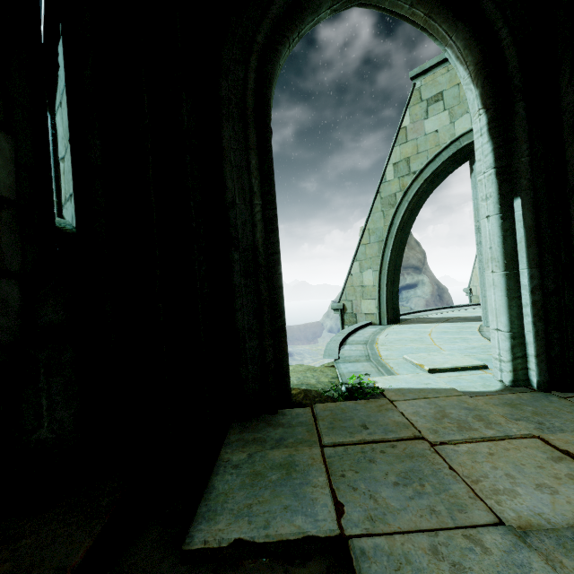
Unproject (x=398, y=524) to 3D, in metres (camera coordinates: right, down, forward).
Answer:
(0.57, 1.20, 1.46)

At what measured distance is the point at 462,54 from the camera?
10.7 ft

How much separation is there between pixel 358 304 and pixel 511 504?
739 centimetres

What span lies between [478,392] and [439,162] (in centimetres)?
600

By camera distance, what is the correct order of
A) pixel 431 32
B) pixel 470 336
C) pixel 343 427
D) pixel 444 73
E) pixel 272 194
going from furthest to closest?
pixel 444 73 > pixel 470 336 > pixel 431 32 > pixel 272 194 > pixel 343 427

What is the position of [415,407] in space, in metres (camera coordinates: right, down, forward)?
(1.24, 1.16, 2.76)

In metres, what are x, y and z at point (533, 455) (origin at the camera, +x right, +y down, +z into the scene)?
(1.67, 1.14, 1.95)

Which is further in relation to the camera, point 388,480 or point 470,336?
point 470,336

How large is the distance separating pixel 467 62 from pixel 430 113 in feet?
14.9

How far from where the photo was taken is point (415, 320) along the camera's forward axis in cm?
866

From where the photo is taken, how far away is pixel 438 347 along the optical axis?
16.9ft

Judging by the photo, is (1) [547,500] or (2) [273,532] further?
(1) [547,500]

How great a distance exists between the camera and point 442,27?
3.27 m

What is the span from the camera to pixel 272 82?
314 centimetres

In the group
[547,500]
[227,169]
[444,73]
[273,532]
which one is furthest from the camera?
[444,73]

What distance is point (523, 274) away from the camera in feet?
10.1

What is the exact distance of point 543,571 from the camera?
3.72 feet

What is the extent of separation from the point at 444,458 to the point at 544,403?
5.02 ft

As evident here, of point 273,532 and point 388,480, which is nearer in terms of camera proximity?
point 273,532

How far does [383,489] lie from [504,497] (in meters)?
0.65

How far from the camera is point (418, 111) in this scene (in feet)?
24.1

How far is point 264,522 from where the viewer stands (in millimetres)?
1500

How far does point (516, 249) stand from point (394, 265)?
196 inches
